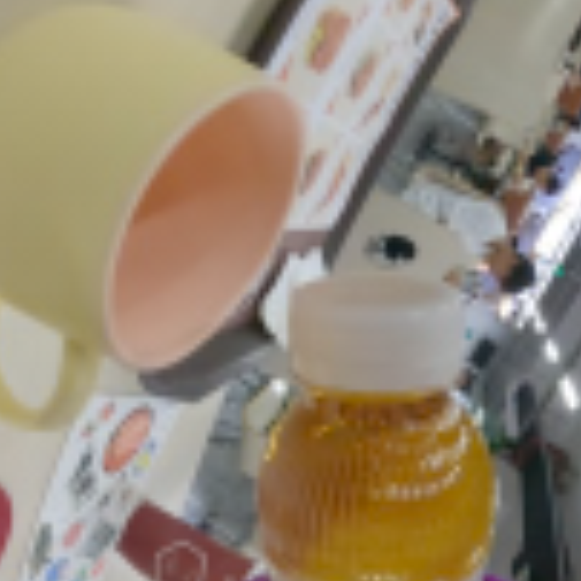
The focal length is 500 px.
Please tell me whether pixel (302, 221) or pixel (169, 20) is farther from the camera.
pixel (302, 221)

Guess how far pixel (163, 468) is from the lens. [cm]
43.8

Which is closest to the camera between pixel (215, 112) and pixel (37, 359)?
pixel (215, 112)

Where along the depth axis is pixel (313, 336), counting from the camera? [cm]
9.1

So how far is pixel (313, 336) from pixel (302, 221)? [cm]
33.4

